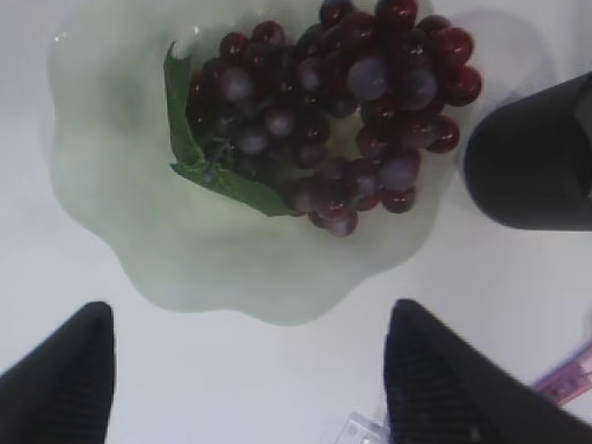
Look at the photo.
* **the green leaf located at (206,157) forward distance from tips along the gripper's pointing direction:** 7 in
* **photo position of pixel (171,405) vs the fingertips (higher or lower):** lower
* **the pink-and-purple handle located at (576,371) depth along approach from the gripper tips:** 7 in
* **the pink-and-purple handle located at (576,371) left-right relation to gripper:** right
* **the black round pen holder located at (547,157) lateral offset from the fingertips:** right: 6 in
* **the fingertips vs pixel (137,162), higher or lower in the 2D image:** lower
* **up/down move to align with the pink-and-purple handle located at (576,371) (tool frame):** down: 6 in
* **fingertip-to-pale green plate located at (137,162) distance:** 9 in
